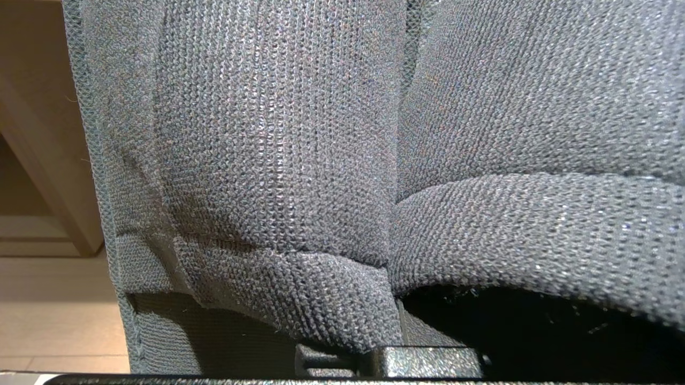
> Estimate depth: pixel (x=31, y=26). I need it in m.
Roughly 0.658 meters.
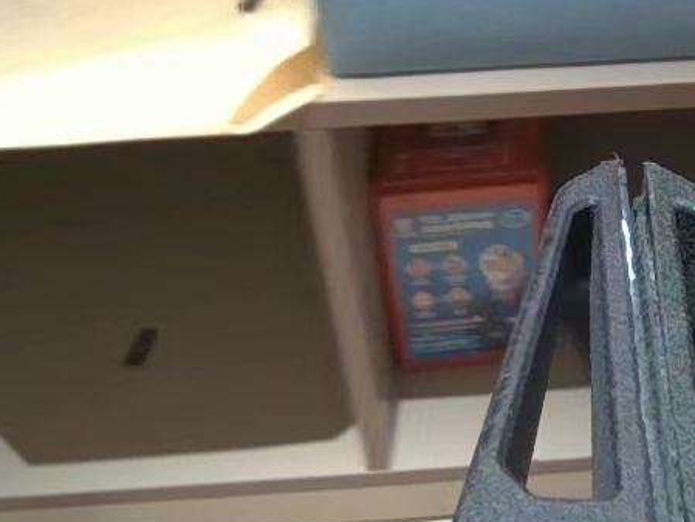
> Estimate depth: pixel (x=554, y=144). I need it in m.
Roughly 1.058 meters.
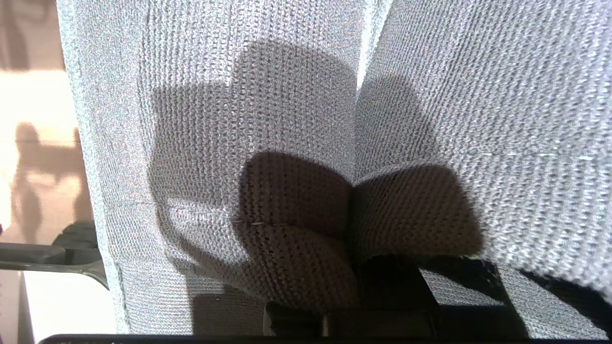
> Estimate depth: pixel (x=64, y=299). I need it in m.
Roughly 0.312 meters.
